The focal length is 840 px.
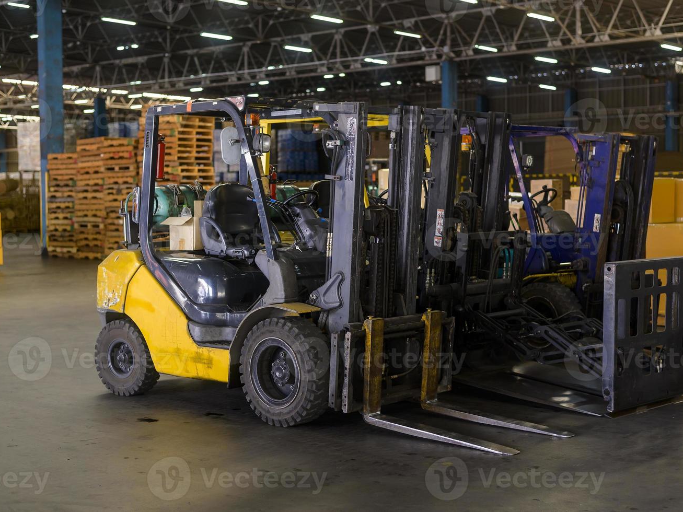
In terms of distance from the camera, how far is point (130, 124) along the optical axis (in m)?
25.8

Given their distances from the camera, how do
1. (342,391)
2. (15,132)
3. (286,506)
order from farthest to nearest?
1. (15,132)
2. (342,391)
3. (286,506)

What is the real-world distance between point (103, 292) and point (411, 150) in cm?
261

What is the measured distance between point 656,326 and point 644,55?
24.5 metres

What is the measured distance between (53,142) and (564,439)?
1684 cm

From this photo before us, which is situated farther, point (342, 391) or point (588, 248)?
point (588, 248)

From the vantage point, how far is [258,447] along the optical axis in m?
4.81

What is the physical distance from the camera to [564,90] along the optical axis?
32.3 metres

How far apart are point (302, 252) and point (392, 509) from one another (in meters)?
2.23

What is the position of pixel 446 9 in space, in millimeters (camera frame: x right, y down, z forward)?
(2701, -6382, 21771)

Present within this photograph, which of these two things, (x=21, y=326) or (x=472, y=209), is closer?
(x=472, y=209)

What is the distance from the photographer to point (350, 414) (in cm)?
555

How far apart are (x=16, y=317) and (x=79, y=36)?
15707 mm

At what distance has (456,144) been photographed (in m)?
6.02

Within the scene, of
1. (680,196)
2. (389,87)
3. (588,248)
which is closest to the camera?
(588,248)

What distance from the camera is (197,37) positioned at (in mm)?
26345

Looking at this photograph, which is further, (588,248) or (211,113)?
(588,248)

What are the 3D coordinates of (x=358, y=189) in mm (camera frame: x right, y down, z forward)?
(100, -397, 5015)

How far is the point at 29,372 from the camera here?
7.04 m

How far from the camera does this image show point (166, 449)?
189 inches

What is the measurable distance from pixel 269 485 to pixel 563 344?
2661 mm

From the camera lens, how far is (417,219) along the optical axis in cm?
542

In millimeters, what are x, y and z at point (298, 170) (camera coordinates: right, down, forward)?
(-1232, -2442, 23942)
